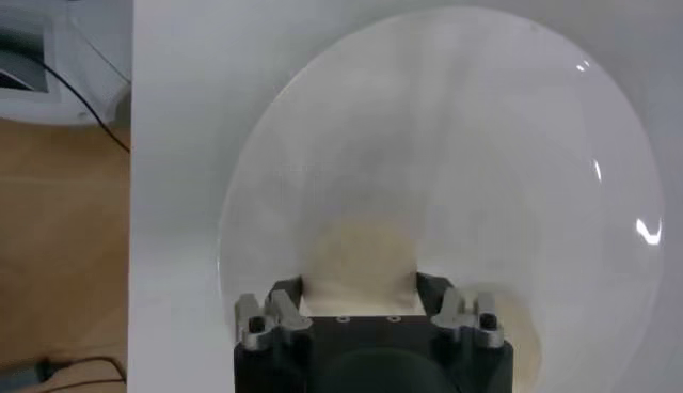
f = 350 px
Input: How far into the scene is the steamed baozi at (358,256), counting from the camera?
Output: About 23.4 cm.
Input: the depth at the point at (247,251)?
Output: About 21.7 cm.
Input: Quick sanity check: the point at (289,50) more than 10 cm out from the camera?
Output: Yes.
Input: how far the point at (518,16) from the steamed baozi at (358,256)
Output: About 18.7 cm.
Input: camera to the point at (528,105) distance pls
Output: About 24.0 cm.
